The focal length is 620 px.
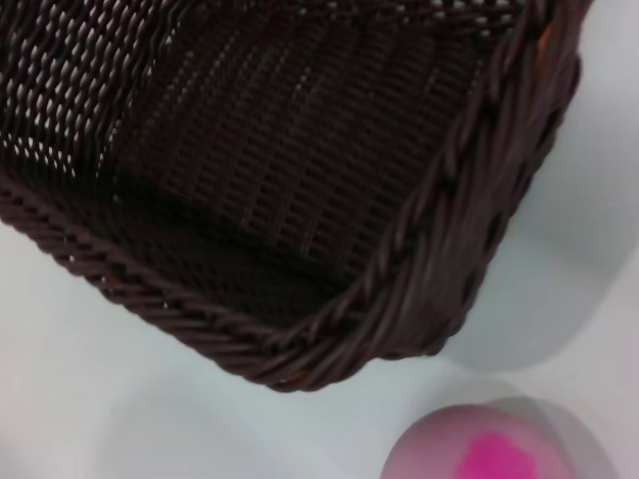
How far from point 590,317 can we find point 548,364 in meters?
0.028

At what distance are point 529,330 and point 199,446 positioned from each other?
0.187 meters

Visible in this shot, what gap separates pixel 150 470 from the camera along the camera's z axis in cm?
35.4

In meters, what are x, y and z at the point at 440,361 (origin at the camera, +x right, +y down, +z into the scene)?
(0.058, 0.058, 0.297)

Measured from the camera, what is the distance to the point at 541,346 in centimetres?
27.8

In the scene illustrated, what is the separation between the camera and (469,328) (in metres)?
0.295

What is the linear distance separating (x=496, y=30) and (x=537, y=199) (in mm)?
87

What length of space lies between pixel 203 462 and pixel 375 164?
0.186 m

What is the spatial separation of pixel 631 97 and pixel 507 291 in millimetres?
109

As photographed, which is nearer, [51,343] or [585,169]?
[585,169]

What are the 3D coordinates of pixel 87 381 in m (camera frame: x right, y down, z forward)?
(-0.147, 0.090, 0.396)

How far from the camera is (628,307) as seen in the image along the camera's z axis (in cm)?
26.7

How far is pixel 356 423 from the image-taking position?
1.006ft

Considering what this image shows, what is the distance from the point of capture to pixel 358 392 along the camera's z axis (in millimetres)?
311

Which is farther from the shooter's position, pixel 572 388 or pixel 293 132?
pixel 293 132

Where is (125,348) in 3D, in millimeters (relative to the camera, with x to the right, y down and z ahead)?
(-121, 68, 390)

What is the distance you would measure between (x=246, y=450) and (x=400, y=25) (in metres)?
0.243

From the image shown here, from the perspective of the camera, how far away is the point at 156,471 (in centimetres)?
35.2

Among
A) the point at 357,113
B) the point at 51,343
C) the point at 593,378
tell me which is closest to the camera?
the point at 593,378

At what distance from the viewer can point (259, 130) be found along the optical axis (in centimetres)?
35.8

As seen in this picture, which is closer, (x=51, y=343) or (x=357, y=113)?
(x=357, y=113)

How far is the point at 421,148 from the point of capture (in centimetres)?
31.4

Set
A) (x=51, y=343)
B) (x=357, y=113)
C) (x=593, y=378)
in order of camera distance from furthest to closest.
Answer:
(x=51, y=343) > (x=357, y=113) > (x=593, y=378)
